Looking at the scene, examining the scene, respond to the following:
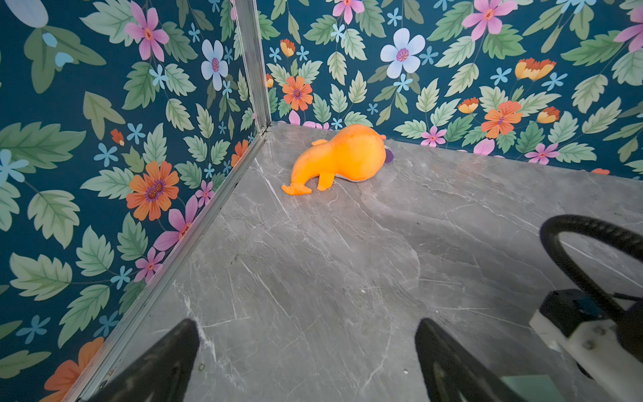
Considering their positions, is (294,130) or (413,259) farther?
(294,130)

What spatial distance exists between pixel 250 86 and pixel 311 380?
0.62m

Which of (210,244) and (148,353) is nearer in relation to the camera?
(148,353)

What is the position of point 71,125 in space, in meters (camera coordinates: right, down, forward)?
(-0.282, -0.084, 0.268)

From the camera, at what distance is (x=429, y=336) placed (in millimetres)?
91

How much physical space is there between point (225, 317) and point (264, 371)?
8.9cm

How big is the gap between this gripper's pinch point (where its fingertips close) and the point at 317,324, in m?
0.25

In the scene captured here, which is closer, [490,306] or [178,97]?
[490,306]

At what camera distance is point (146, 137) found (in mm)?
363

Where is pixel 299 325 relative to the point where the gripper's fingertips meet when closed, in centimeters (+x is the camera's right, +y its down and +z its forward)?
(-1.6, 11.2, 22.2)

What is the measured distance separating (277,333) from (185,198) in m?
0.31

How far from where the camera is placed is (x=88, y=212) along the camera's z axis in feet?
0.99

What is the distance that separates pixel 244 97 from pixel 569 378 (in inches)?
29.30

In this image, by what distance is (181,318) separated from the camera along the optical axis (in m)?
0.32

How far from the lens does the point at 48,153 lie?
25.2 cm

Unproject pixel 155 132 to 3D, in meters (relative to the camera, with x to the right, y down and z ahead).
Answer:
(-0.257, -0.108, 0.374)

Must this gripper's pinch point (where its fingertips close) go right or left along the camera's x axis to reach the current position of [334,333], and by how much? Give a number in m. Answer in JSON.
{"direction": "right", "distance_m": 0.032}

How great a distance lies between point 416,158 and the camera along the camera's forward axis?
21.10 inches

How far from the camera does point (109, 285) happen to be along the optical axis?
343mm

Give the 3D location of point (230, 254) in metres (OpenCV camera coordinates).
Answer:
(-0.138, 0.084, 0.388)

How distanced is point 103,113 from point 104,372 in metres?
0.32

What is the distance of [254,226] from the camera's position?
1.390ft

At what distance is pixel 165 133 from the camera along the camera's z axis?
15.52 inches

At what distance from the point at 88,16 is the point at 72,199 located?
0.20 metres

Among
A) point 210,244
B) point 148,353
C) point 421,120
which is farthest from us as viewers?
point 421,120

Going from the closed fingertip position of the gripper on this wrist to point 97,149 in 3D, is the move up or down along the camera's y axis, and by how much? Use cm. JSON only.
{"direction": "up", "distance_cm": 11.5}

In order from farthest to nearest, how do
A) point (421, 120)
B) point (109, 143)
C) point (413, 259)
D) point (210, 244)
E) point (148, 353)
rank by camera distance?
point (421, 120) > point (210, 244) > point (413, 259) > point (109, 143) > point (148, 353)
